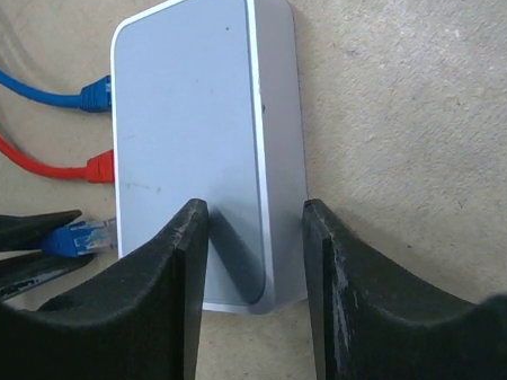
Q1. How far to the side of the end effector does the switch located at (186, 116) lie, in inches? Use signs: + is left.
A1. +0.9

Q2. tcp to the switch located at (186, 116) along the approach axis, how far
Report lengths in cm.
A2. 3.6

